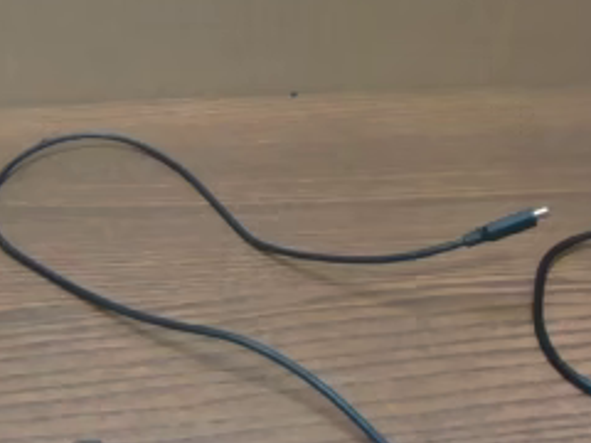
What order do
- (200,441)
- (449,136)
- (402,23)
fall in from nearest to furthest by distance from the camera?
1. (200,441)
2. (449,136)
3. (402,23)

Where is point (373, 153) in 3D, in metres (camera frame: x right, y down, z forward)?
(0.052, -0.048, 0.559)

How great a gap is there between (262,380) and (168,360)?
0.147ft

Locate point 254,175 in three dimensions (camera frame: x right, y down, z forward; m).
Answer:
(-0.028, -0.031, 0.526)

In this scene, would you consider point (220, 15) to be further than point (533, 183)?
Yes

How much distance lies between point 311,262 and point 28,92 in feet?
0.979

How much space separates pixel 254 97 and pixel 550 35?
24.2cm

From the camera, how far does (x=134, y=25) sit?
23.38 inches

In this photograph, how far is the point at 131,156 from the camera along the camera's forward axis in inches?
21.44

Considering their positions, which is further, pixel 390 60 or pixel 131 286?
pixel 390 60

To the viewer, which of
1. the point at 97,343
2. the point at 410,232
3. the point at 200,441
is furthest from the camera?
the point at 410,232

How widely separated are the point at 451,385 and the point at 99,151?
0.297 metres

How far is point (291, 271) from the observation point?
44.0 centimetres

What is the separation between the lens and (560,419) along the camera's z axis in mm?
358

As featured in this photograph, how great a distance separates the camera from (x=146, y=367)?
1.221 feet

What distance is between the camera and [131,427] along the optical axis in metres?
0.342

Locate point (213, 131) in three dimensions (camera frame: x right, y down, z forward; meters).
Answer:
(-0.061, -0.066, 0.582)

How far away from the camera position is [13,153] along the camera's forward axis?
1.783 ft

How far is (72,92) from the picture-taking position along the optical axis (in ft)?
2.017

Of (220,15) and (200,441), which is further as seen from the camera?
(220,15)

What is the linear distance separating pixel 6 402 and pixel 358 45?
0.398 meters

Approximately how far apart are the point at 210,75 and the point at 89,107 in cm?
9.9

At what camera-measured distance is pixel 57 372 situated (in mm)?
366
